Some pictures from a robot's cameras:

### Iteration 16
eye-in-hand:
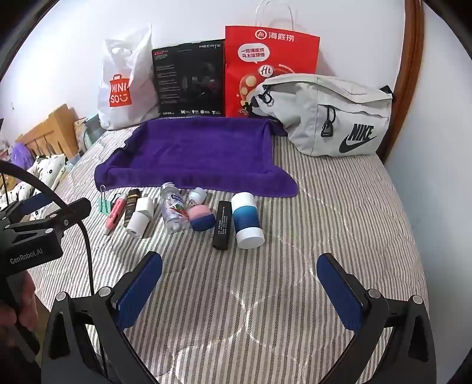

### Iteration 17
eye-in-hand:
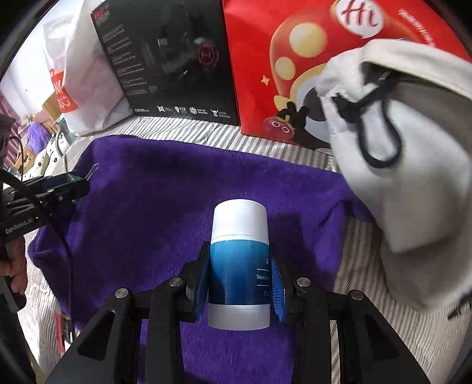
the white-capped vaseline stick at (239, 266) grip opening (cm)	3
